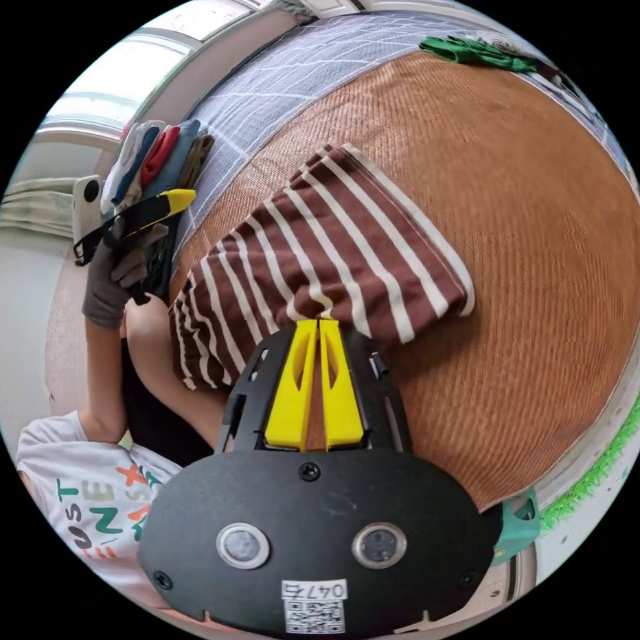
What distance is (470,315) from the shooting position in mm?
117

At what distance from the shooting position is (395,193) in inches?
5.50

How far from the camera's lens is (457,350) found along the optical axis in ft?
0.398

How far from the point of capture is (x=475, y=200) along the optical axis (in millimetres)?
111

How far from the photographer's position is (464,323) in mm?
120

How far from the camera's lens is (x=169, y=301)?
37.6 cm

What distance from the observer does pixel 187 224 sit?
13.59 inches
